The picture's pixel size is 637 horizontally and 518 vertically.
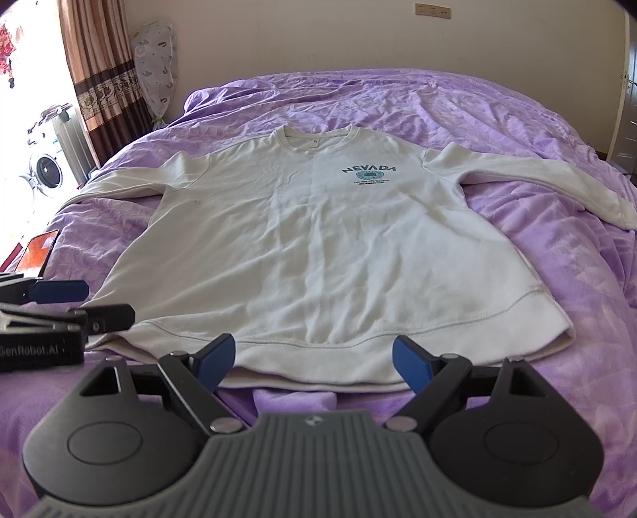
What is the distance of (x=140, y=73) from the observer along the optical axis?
146.8 centimetres

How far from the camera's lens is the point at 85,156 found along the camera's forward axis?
1584 millimetres

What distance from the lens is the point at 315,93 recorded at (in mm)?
910

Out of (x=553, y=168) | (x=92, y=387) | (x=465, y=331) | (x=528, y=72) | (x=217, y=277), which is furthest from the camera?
(x=528, y=72)

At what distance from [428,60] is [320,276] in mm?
1994

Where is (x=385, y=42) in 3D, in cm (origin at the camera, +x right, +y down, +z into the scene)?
(47.1, -146.4, 151.4)

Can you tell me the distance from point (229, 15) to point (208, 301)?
2.104m

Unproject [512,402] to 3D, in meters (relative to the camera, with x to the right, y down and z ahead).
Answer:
(0.049, 0.033, 0.056)

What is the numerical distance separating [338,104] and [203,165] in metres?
0.468

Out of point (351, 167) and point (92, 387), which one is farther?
point (351, 167)

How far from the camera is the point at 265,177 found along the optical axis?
53.2 cm

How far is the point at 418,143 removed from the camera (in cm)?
58.7

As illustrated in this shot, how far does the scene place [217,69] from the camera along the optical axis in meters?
1.702

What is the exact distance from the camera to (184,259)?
0.368 meters

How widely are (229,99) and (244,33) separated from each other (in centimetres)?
123.4

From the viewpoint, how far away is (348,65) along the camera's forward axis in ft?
5.442

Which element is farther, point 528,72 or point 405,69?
point 528,72
